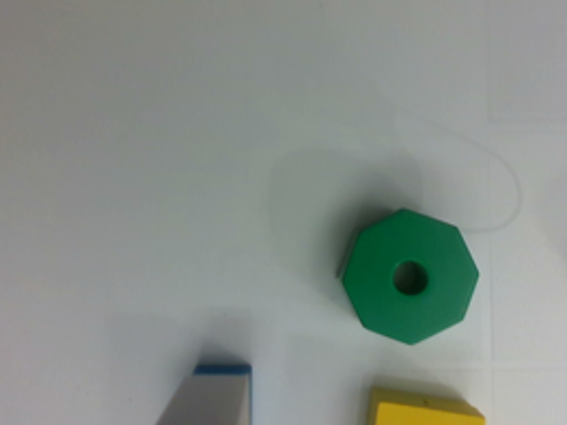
Input: how far away is pixel (300, 344) from the camera in this shot
In cm, please. Roughly is fine. Just the number.
Output: 34
Input: Distance of pixel (35, 316) from camera < 20 centimetres? Yes or no?
Output: no
Input: Q: distance between pixel (425, 147) and pixel (404, 257), in cm? Roughly is fine. Just the number.
Output: 6
Input: So how far away from us is pixel (264, 251) in this picture, in cm? Roughly is fine. Just the number.
Output: 34
Input: Taking 75 centimetres as the threshold, is pixel (289, 296) beyond it from the camera? Yes or no?
Output: no
